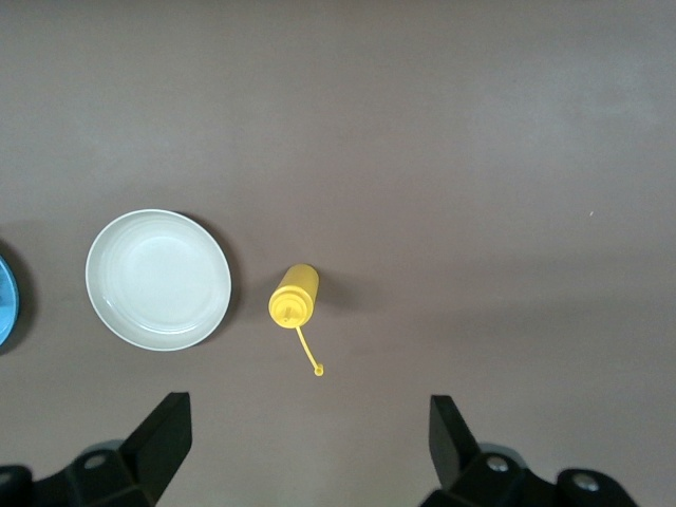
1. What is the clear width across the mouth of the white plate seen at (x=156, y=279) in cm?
18.5 centimetres
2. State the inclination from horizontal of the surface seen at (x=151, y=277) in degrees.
2 degrees
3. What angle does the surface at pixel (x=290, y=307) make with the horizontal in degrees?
12 degrees
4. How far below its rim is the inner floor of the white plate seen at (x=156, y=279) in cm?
1.8 centimetres
